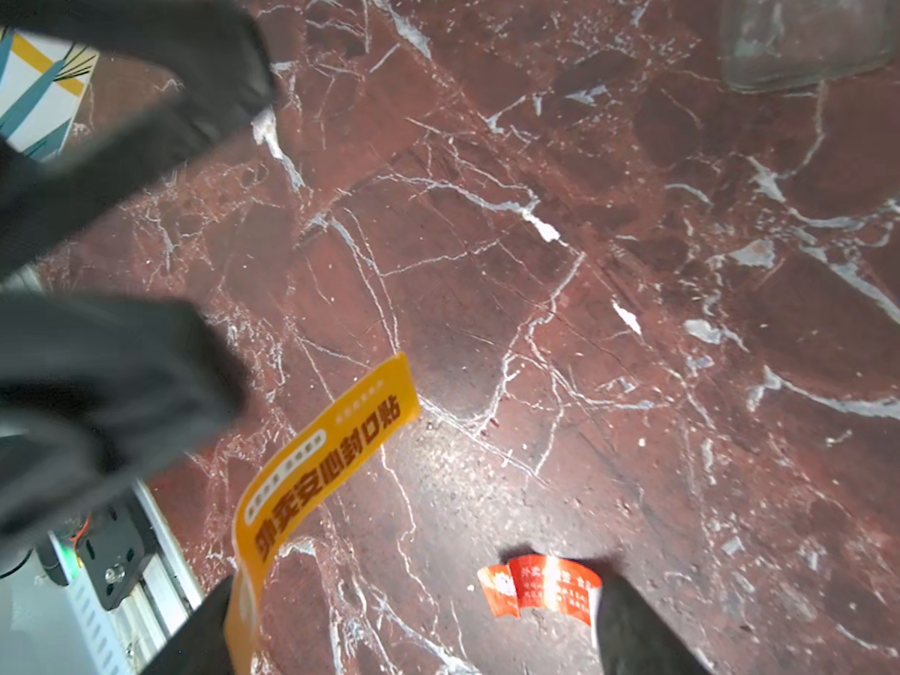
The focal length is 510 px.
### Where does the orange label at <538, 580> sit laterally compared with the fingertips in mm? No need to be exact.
52 millimeters right

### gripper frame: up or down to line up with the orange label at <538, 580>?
down

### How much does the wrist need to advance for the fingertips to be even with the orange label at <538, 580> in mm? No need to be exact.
88 millimeters

